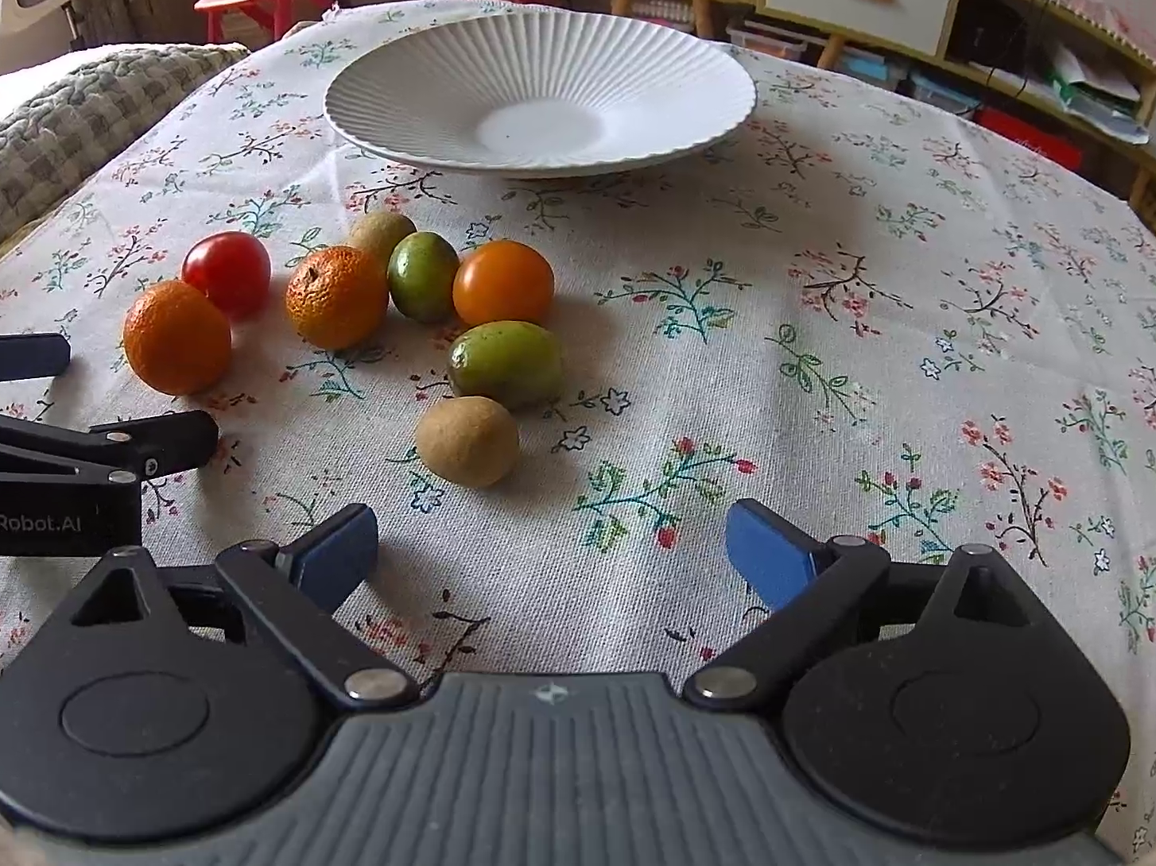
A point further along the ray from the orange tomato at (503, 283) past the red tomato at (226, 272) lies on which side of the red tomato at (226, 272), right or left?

left

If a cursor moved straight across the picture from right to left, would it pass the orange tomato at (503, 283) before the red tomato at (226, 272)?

yes

